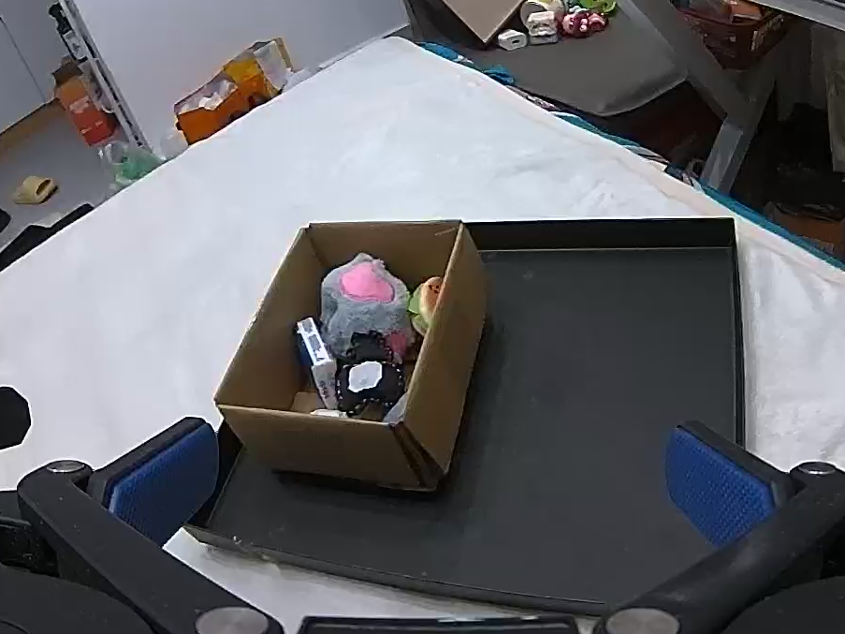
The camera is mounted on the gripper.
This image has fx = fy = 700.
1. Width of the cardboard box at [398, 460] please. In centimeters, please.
Best guess: 17.8 centimeters.
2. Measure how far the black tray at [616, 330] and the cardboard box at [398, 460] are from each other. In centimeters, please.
22.2 centimeters
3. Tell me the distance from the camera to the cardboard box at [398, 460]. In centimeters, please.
Approximately 45.8 centimeters.
